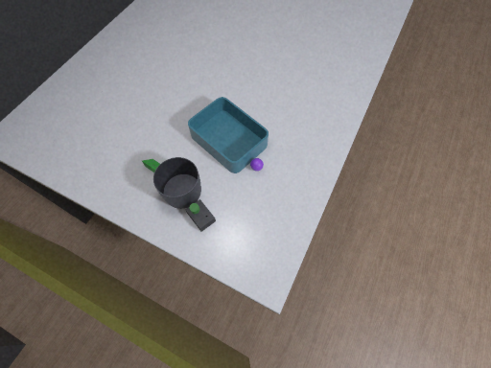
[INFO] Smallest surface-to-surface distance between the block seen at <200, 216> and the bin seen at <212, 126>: 0.132 m
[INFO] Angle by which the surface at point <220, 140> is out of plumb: 90°
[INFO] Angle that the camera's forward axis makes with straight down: 26°
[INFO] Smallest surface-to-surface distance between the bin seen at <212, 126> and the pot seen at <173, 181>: 0.084 m
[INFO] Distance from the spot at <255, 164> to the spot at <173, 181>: 0.253 m
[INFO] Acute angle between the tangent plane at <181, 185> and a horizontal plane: 0°
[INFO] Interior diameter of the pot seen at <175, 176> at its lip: 0.117 m
